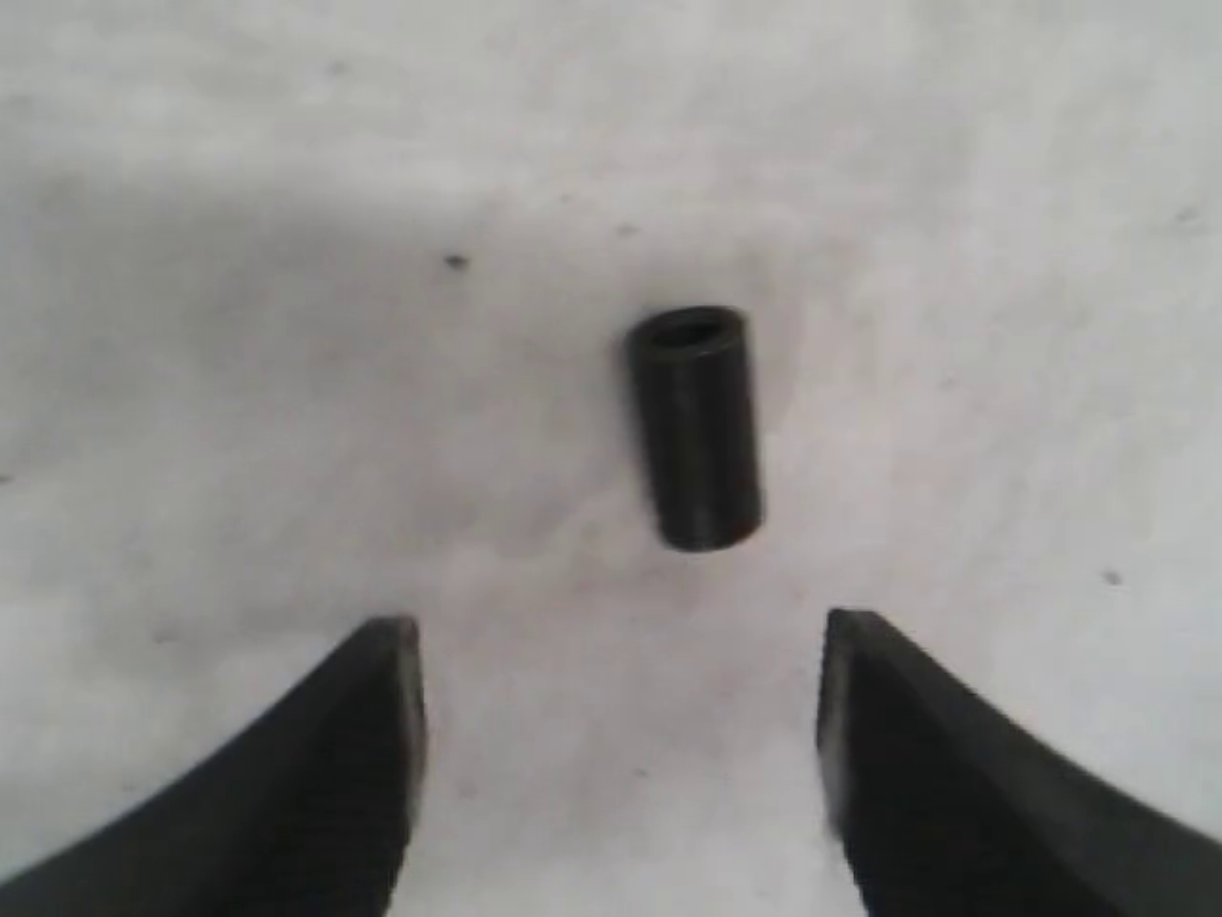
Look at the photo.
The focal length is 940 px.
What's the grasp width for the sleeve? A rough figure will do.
2 cm.
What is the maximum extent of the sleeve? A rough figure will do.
4 cm.
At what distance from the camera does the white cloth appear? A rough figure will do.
11 cm.
